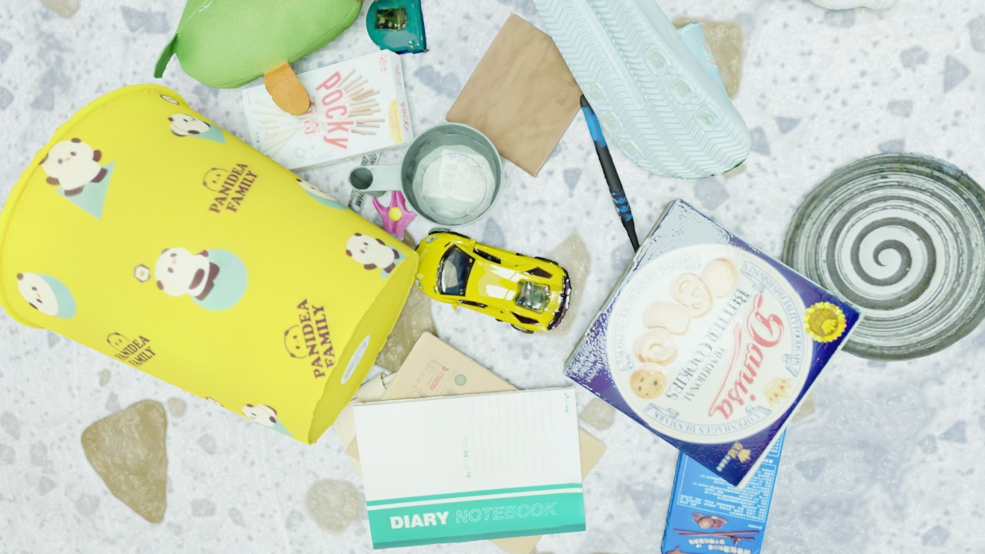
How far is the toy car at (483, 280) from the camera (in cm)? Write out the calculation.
Edges: (416, 249), (570, 295)
Real span ≈ 15.0 cm
Span in the image = √((570 - 416)² + (295 - 249)²) = 161 px
Focal length ≈ 710 px
Depth = focal length × real span / span in the image = 710 × 15.0 / 161 = 66.1 cm
